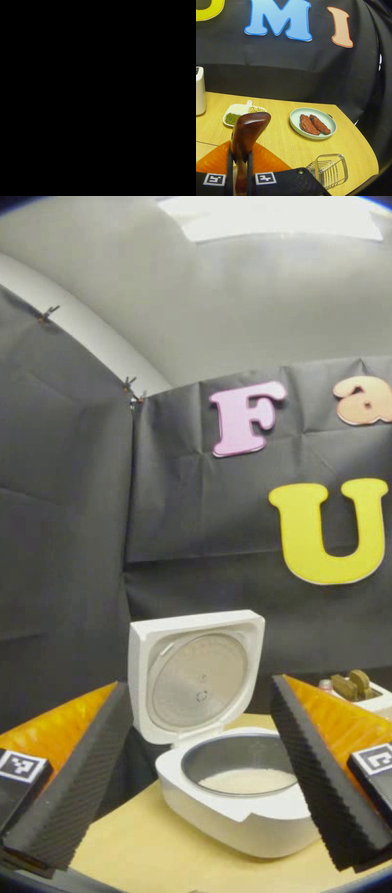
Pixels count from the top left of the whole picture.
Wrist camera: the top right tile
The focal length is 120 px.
Query: Is it the dark wooden spoon located at (248,129) or point (210,37) that's farther from the camera?
Result: point (210,37)
Query: What's farther from the viewpoint: point (285,167) or the wooden table located at (282,141)?
Result: the wooden table located at (282,141)
Query: Is point (295,96) nearer the camera than point (282,11), or is it the reverse?
Result: point (282,11)
Query: What is the depth value of point (324,118), in centimetres?
Result: 55.1 cm
